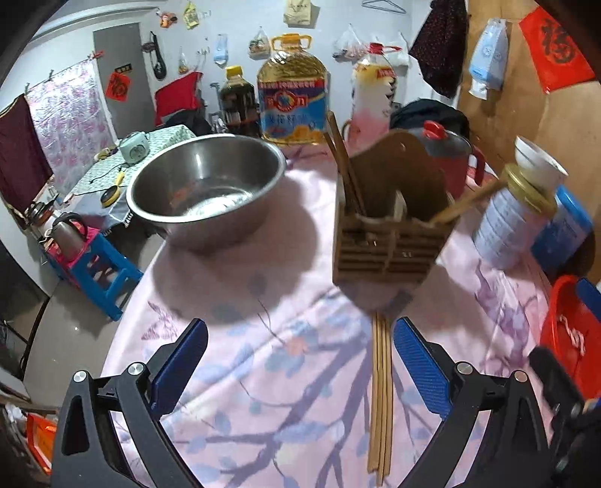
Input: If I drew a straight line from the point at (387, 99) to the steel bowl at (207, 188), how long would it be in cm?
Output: 44.2
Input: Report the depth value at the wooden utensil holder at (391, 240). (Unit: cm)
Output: 25.6
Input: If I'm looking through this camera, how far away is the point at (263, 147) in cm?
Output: 40.1
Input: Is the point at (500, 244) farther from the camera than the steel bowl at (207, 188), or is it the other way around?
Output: steel bowl at (207, 188)
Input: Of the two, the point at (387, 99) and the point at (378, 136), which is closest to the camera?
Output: point at (387, 99)
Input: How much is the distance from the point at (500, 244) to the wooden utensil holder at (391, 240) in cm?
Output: 25.8
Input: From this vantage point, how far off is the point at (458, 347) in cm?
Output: 24.6
